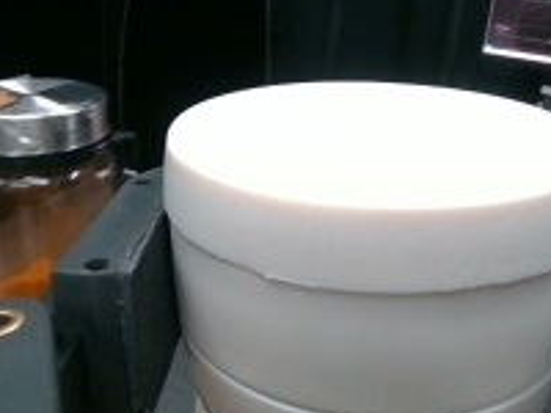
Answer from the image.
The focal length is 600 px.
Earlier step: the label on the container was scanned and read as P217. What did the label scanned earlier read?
P217
How far from the camera would you say the spot at [210, 320] is?
7.1 cm.
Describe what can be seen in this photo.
A large round white object, which looks like a lidded container, fills much of the view beside a dark grey block with holes in it. On the left is a clear jar with a shiny metal lid and something orange-brown inside. The background is dark, with part of a lit screen at the top right.
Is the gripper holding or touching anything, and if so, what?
It seems to be touching a round white container-like object
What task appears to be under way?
Probably gripping or handling a white container
